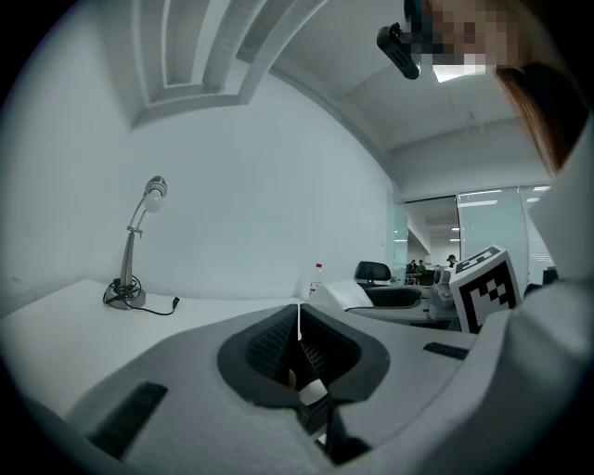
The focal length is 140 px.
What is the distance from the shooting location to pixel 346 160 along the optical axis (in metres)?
1.190

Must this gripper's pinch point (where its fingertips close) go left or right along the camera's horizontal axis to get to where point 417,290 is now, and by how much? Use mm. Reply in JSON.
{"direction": "right", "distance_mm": 163}

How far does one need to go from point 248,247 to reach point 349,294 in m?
0.586

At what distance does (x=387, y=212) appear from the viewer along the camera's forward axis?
1.691m

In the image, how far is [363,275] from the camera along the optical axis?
121.2 centimetres

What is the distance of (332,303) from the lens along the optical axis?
0.167m

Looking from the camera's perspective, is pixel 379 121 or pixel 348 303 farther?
pixel 379 121

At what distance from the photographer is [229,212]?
2.045 ft

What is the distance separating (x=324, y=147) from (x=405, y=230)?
1961 mm

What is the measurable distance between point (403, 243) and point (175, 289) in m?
2.667

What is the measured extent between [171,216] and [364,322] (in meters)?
0.721

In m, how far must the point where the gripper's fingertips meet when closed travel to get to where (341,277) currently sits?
1.055

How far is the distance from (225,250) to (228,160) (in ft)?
1.473

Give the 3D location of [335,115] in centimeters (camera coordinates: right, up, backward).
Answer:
(49.6, 159.0, -146.1)

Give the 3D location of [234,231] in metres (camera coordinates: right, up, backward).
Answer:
(-0.302, 0.024, -0.634)

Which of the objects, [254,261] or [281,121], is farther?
[281,121]

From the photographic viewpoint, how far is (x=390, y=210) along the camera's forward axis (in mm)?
1756

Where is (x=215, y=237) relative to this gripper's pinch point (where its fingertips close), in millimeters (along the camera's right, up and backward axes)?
(-380, 47, -474)

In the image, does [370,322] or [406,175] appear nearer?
[370,322]

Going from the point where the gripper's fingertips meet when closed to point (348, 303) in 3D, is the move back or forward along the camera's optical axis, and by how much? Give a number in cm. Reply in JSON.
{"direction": "forward", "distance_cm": 5.3}

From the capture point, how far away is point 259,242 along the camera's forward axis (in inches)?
27.67

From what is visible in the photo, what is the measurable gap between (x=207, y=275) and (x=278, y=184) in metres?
0.606

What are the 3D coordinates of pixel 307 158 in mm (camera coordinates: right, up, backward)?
(71, 557, -914)

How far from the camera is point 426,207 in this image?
3.540m

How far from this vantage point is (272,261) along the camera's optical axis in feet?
2.427

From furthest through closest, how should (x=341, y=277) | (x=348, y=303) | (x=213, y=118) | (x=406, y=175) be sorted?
(x=406, y=175)
(x=341, y=277)
(x=213, y=118)
(x=348, y=303)

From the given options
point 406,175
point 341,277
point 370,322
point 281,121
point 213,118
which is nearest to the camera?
point 370,322
